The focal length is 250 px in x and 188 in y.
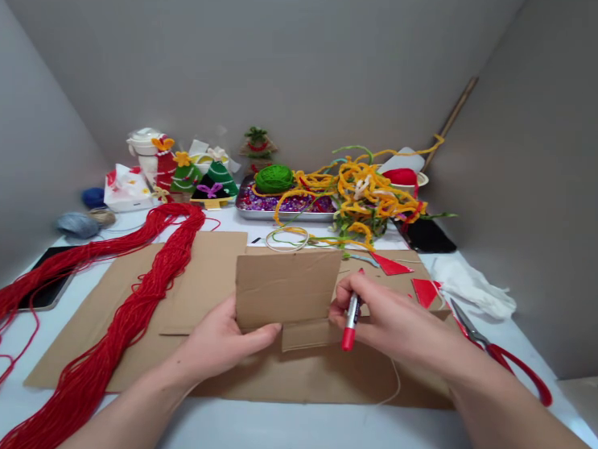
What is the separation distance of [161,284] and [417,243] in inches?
18.47

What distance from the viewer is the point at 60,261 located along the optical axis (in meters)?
0.361

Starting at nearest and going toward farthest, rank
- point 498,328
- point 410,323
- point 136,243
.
point 410,323
point 498,328
point 136,243

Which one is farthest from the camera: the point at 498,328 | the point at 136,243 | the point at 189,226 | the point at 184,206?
the point at 184,206

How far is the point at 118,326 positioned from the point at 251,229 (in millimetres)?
315

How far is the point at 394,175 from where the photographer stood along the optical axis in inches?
22.58

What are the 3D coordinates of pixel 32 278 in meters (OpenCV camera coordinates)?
(-0.413, 0.110, 0.331)

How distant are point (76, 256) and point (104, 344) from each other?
0.734 ft

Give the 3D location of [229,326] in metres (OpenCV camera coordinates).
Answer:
(-0.067, 0.130, 0.224)

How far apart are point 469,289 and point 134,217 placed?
26.04 inches

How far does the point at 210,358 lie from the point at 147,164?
53.8cm

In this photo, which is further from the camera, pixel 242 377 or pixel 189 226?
pixel 189 226

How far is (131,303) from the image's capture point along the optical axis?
0.308m

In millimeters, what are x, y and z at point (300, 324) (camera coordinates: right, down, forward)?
(1, 144, 260)

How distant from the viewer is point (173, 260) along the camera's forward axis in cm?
38.3

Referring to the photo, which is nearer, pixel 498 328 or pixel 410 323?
pixel 410 323

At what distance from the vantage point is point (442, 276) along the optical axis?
1.470 ft

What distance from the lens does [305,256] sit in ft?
0.759

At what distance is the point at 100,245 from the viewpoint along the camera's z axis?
0.405 meters

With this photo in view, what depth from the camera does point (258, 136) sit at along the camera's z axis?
55.6 cm

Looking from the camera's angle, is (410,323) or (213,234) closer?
(410,323)

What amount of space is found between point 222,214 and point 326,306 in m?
0.374

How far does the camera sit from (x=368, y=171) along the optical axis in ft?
1.588
